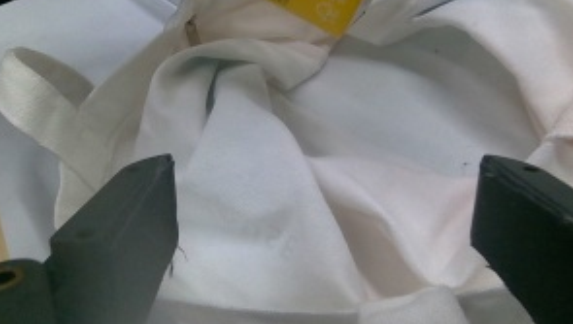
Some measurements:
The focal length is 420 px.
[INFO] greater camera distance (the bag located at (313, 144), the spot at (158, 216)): bag located at (313, 144)
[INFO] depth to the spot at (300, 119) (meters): 0.25
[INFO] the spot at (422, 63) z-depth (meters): 0.27
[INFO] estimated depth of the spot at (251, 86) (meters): 0.21
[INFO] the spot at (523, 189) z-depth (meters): 0.08
